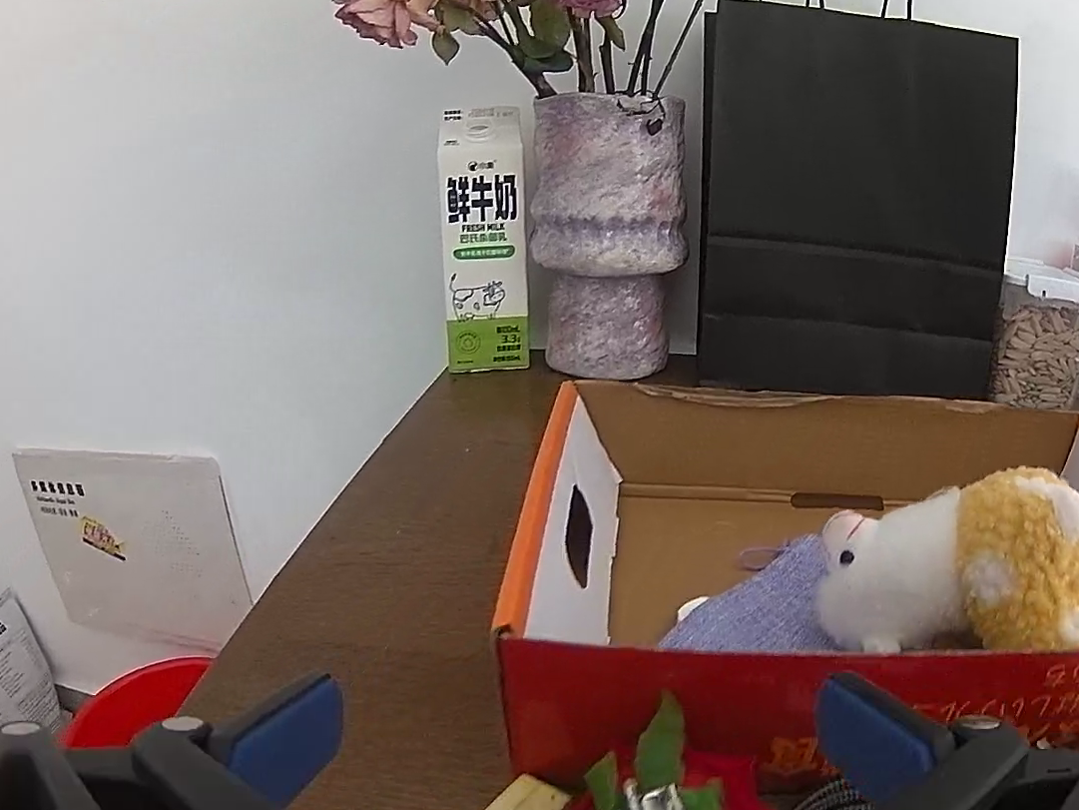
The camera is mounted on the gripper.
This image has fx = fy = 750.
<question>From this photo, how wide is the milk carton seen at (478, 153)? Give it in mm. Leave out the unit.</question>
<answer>70</answer>
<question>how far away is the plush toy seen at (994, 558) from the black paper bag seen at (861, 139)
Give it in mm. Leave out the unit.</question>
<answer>415</answer>
